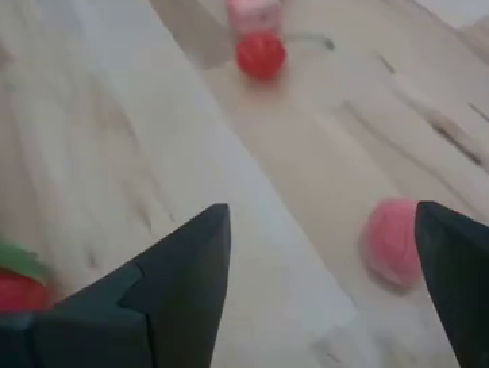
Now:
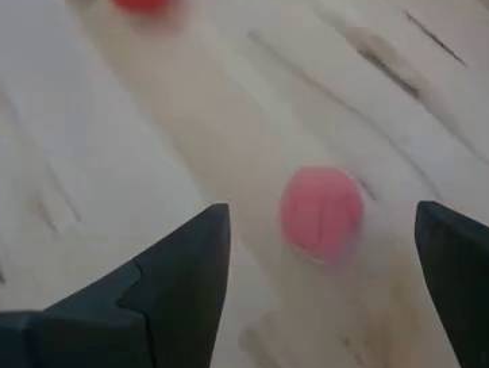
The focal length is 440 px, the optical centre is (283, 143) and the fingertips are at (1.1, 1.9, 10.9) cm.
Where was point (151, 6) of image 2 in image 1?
[266, 74]
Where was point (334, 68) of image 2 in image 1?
[411, 136]
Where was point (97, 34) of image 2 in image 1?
[214, 91]
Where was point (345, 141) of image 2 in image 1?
[418, 190]
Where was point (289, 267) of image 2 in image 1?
[365, 285]
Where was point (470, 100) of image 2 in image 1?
out of view
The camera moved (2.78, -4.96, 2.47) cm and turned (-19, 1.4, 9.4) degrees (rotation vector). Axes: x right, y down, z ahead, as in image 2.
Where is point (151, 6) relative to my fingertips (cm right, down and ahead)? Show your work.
Match in image 1: (266, 74)
Lens distortion: small
With the camera's turn undone = (266, 74) rotated by (19, -1.4, -9.4) degrees = (227, -84)
Shift in y = -84 − 6 = -90 px
Pixels from centre = -84 − 143 = -227 px
Depth = (focal length × move down − pixels from centre × move ahead) / shift = (440 × (-4.96) − (-227) × 2.47) / (-90) = (-2182.4 − (-560.69)) / (-90) = -1621.71 / (-90) = 18.0 cm
Right of the camera = (x − centre x) × depth / focal length = (151 − 283) × 18.0 / 440 = -5.4 cm
Down from the camera = (y − centre y) × depth / focal length = (6 − 143) × 18.0 / 440 = -5.6 cm
Offset = (right, down, depth) − fingertips = (-5.4, -5.6, 18.0) − (1.1, 1.9, 10.9) = (-6.5, -7.5, 7.1) cm
Is that point where the fingertips would close? no
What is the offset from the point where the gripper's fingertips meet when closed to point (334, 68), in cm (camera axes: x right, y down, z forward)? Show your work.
Match in image 1: (411, 136)
Lens distortion: small
With the camera's turn undone = (411, 136) rotated by (19, -1.4, -9.4) degrees = (392, -37)
Shift in y = -37 − 68 = -105 px
Pixels from centre = -37 − 143 = -180 px
Depth = (focal length × move down − pixels from centre × move ahead) / shift = (440 × (-4.96) − (-180) × 2.47) / (-105) = (-2182.4 − (-444.6)) / (-105) = -1737.8 / (-105) = 16.6 cm
Right of the camera = (x − centre x) × depth / focal length = (334 − 283) × 16.6 / 440 = 1.9 cm
Down from the camera = (y − centre y) × depth / focal length = (68 − 143) × 16.6 / 440 = -2.8 cm
Offset = (right, down, depth) − fingertips = (1.9, -2.8, 16.6) − (1.1, 1.9, 10.9) = (0.8, -4.7, 5.7) cm
Is that point where the fingertips would close? no
